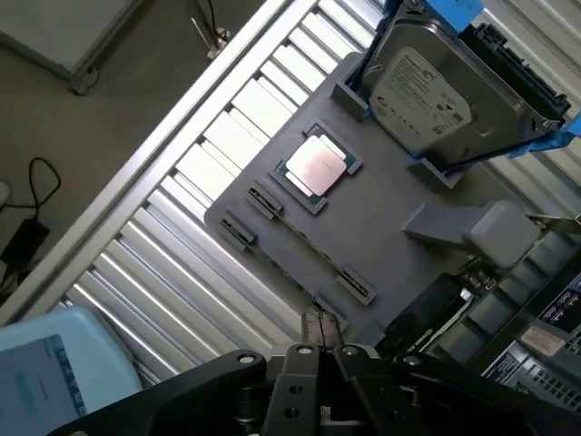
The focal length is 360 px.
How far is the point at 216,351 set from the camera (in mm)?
345

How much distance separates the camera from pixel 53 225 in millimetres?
1174

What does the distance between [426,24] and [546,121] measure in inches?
3.04

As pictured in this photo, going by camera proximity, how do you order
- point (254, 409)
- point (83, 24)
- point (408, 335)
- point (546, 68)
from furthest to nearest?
1. point (83, 24)
2. point (546, 68)
3. point (408, 335)
4. point (254, 409)

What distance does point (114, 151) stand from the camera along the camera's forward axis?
3.792 feet

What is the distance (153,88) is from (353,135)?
1.018m

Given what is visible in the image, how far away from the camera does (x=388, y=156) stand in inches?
12.78

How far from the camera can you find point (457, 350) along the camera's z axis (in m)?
0.337

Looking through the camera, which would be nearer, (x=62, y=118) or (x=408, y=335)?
(x=408, y=335)

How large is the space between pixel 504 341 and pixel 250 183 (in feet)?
0.869

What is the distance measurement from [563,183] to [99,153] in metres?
1.221

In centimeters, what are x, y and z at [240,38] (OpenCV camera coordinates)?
(-4.7, -17.2, 33.3)

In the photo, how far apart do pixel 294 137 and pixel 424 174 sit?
119 mm

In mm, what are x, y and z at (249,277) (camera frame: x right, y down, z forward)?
(-39, 53, 341)

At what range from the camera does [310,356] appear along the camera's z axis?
10.6 centimetres

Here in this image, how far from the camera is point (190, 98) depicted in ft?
1.098

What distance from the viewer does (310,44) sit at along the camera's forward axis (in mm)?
332

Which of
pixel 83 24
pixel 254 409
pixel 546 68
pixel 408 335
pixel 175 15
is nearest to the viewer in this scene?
pixel 254 409

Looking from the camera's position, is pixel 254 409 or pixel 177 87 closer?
pixel 254 409

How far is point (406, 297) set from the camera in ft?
1.077

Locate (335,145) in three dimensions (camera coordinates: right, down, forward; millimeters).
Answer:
(40, -67, 314)

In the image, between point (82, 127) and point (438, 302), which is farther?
point (82, 127)

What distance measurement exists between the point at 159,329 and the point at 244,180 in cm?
16.8
